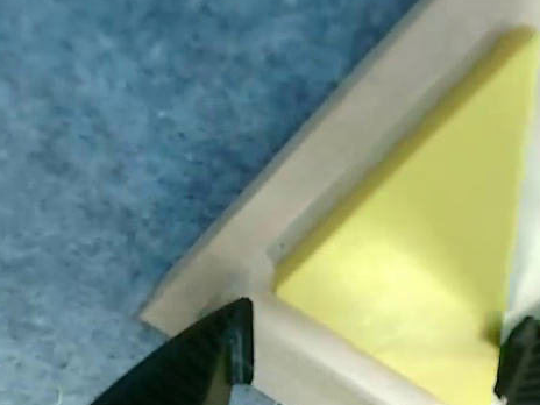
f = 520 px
more distant of the spot at pixel (x=335, y=128) / the spot at pixel (x=260, y=371): the spot at pixel (x=260, y=371)
camera depth of the yellow triangle at pixel (x=428, y=254): 0.108 meters
depth reading for the spot at pixel (x=402, y=384): 0.133 meters
depth of the spot at pixel (x=289, y=307): 0.122 meters
the yellow triangle at pixel (x=428, y=254)–the spot at pixel (x=64, y=341) distance: 0.090 meters
sensor-to-spot at pixel (x=469, y=128) distance: 0.093 meters
the spot at pixel (x=64, y=341) distance from viewpoint: 0.131 meters
